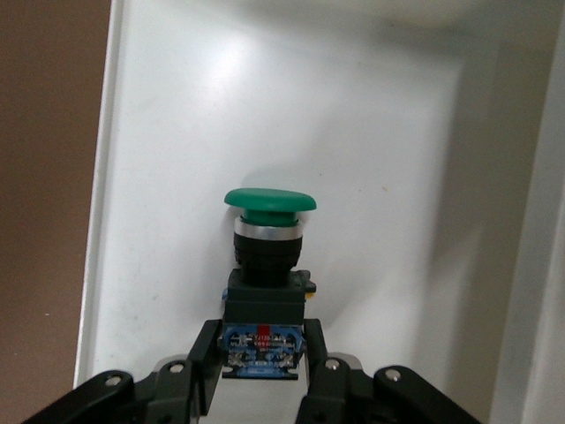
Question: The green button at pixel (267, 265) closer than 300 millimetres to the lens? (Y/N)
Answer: Y

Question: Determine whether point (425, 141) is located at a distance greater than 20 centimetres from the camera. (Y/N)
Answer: N

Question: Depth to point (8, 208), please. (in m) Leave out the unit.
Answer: 0.155

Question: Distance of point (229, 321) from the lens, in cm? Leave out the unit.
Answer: 13.1

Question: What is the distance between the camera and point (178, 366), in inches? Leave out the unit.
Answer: 4.6

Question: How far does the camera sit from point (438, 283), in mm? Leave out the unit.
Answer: 174

